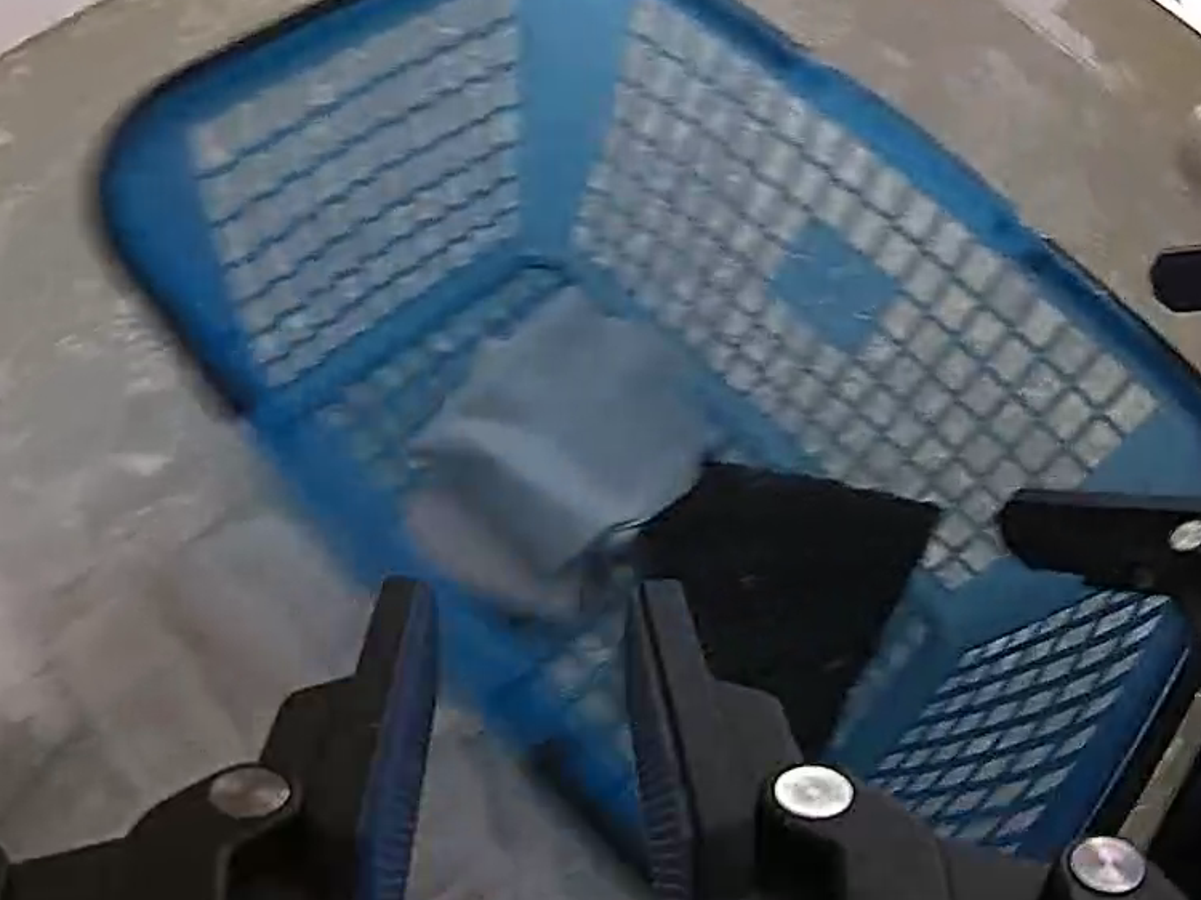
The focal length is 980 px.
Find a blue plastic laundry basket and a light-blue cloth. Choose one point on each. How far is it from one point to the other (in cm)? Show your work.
Blue plastic laundry basket: at (522, 116), depth ≈ 30.3 cm
Light-blue cloth: at (575, 434), depth ≈ 29.5 cm
Gap in the image plane ≈ 10.0 cm
Depth gap = 30.3 - 29.5 = 0.8 cm
Straight-line distance = sqrt(gap in the image plane^2 + depth gap^2) = sqrt(10.0^2 + 0.8^2) = 10.0 cm
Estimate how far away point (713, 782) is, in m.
0.078
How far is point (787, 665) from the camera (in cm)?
26.8
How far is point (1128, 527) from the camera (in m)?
0.151
